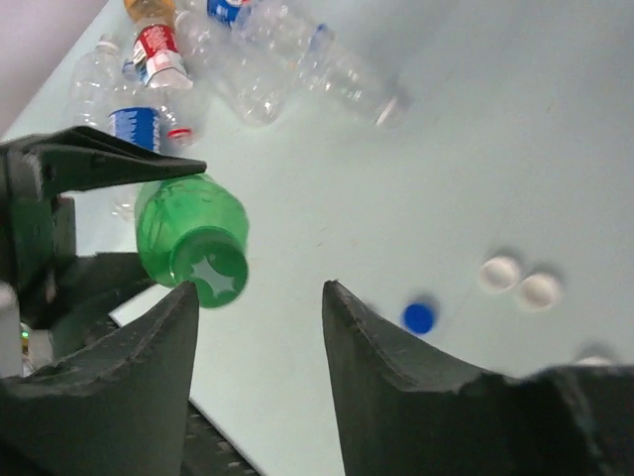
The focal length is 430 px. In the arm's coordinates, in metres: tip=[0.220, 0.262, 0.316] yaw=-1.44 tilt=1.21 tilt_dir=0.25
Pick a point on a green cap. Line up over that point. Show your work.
Green cap: pixel (206, 260)
Spot straight below the gripper: (354, 344)
Offset right in the image ≈ -0.025 m
Offset up in the image ≈ 0.015 m
Image right, in the arm's axes = (cos(yaw), sin(yaw)) = (cos(-1.44), sin(-1.44)) = (0.130, -0.991)
Image up, in the arm's axes = (-sin(yaw), cos(yaw)) = (0.991, 0.130)
Move = offset right × image right + offset up × image up = -0.025 × (0.130, -0.991) + 0.015 × (0.991, 0.130) = (0.012, 0.027) m
New position = tip + move = (0.220, 0.262) + (0.012, 0.027) = (0.232, 0.289) m
Distance to move = √(0.012² + 0.027²) = 0.030 m
Lined up to begin with (within 0.02 m)? 0.030 ≥ 0.02, so no
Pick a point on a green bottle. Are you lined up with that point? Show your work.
Green bottle: pixel (191, 222)
Spot straight below the gripper: (354, 344)
Offset right in the image ≈ -0.039 m
Offset up in the image ≈ 0.037 m
Image right, in the arm's axes = (cos(yaw), sin(yaw)) = (cos(-1.44), sin(-1.44)) = (0.130, -0.991)
Image up, in the arm's axes = (-sin(yaw), cos(yaw)) = (0.991, 0.130)
Move = offset right × image right + offset up × image up = -0.039 × (0.130, -0.991) + 0.037 × (0.991, 0.130) = (0.032, 0.043) m
New position = tip + move = (0.220, 0.262) + (0.032, 0.043) = (0.252, 0.305) m
Distance to move = √(0.032² + 0.043²) = 0.054 m
Lined up (within 0.02 m)? 0.054 ≥ 0.02, so no
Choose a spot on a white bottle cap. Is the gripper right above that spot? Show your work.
White bottle cap: pixel (500, 268)
Spot straight below the gripper: (354, 344)
Offset right in the image ≈ 0.141 m
Offset up in the image ≈ 0.065 m
Image right, in the arm's axes = (cos(yaw), sin(yaw)) = (cos(-1.44), sin(-1.44)) = (0.130, -0.991)
Image up, in the arm's axes = (-sin(yaw), cos(yaw)) = (0.991, 0.130)
Move = offset right × image right + offset up × image up = 0.141 × (0.130, -0.991) + 0.065 × (0.991, 0.130) = (0.083, -0.131) m
New position = tip + move = (0.220, 0.262) + (0.083, -0.131) = (0.303, 0.131) m
Distance to move = √(0.083² + (-0.131)²) = 0.155 m
Lined up (within 0.02 m)? 0.155 ≥ 0.02, so no
